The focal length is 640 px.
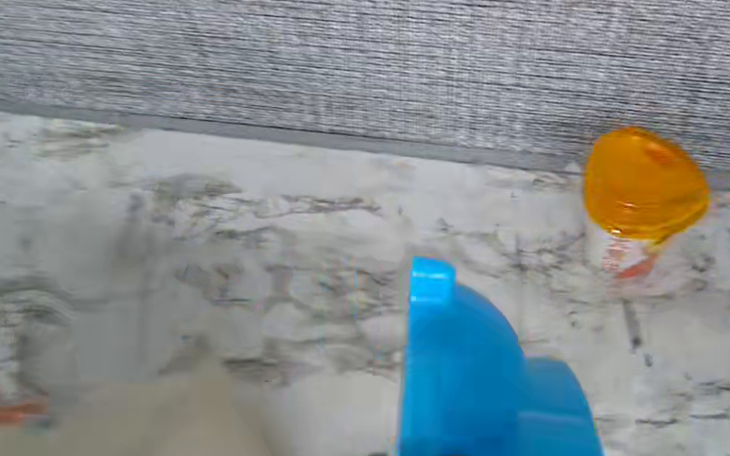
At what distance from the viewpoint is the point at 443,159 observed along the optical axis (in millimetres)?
663

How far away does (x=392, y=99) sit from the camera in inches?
24.16

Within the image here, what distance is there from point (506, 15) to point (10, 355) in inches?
20.04

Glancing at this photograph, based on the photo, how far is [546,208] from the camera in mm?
624

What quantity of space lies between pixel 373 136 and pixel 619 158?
10.28 inches

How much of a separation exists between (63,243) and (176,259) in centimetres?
11.9

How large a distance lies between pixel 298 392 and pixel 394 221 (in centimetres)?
17.7

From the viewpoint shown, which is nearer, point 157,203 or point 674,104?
point 674,104

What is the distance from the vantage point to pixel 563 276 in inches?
22.78

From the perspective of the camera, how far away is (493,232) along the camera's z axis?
61.4 centimetres

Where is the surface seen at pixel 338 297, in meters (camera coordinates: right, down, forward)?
(-0.022, 0.056, 0.597)

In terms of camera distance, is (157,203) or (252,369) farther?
(157,203)

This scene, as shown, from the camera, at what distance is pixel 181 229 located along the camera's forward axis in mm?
661

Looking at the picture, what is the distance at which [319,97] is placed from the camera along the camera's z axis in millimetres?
634

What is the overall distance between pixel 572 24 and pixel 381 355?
0.307 m

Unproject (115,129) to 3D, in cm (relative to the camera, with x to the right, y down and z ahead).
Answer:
(-28.2, -11.0, 75.4)

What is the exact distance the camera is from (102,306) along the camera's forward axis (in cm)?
62.2

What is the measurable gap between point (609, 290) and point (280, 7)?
0.379 metres

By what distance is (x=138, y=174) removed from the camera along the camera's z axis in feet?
2.331

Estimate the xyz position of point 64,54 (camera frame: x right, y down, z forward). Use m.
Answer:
(-0.305, -0.170, 0.669)
